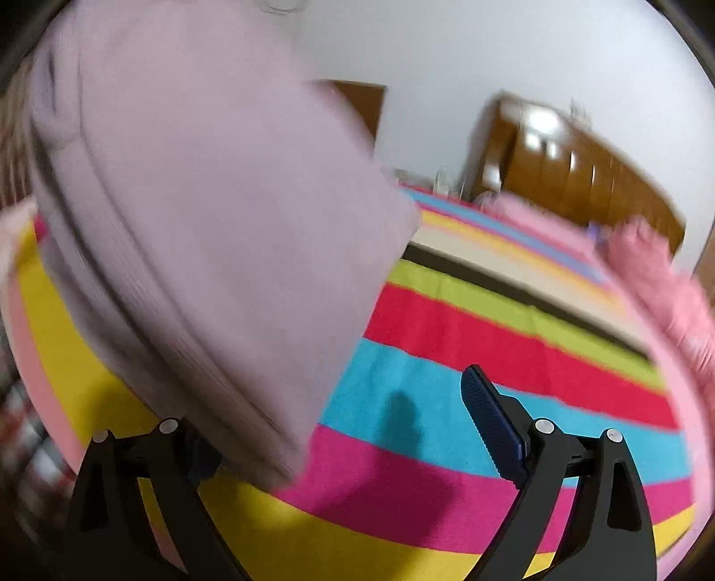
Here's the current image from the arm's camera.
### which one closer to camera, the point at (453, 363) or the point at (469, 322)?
The point at (453, 363)

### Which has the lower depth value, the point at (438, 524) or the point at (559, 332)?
The point at (438, 524)

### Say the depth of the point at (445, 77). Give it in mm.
1127 millimeters

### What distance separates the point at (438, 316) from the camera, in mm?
203 millimeters

